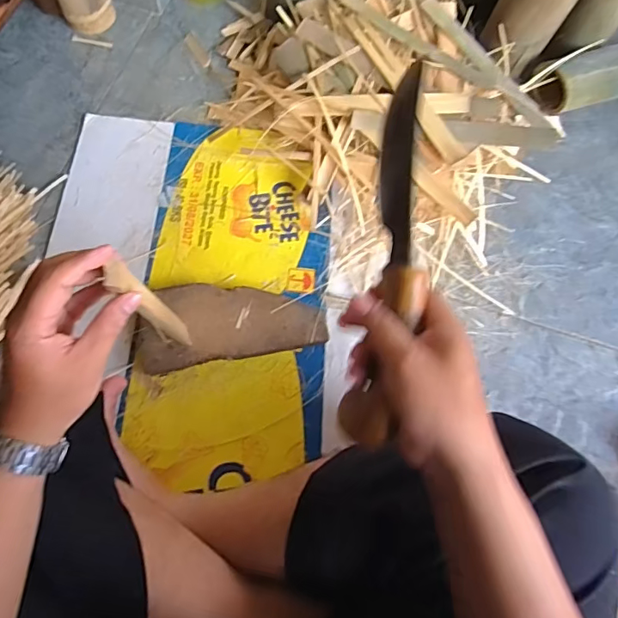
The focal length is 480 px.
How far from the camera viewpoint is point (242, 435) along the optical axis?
63.0cm

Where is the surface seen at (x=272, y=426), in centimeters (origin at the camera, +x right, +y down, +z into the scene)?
(-5.3, 14.0, 63.7)

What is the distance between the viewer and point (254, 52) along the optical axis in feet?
2.506

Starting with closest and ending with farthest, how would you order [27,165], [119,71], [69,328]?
[69,328]
[27,165]
[119,71]

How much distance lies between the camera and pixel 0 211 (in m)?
0.621

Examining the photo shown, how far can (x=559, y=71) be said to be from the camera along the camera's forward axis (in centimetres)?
75.6

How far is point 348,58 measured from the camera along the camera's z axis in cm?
67.7

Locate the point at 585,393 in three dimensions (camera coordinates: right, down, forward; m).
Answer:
(0.352, 0.099, 0.705)

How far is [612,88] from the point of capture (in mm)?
796

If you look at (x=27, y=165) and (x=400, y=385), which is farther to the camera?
(x=27, y=165)

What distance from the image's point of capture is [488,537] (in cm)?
33.5

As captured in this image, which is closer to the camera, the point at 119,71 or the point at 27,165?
the point at 27,165

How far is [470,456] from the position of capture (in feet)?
1.099

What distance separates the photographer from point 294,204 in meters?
0.713

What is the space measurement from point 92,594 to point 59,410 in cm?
17.5

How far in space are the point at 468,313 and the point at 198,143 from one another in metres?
0.471

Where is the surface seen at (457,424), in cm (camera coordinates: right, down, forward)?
(9.0, 6.8, 33.7)

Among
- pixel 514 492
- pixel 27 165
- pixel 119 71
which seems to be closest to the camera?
pixel 514 492

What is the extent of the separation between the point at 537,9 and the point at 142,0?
642 millimetres

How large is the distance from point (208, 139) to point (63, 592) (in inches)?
23.10

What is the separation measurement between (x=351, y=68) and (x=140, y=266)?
0.426 meters

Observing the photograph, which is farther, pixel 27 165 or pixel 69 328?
pixel 27 165

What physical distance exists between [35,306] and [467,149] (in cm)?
59.3
